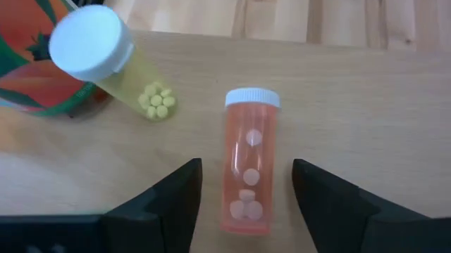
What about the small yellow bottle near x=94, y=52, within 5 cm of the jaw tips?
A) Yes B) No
B
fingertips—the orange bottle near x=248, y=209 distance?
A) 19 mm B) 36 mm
A
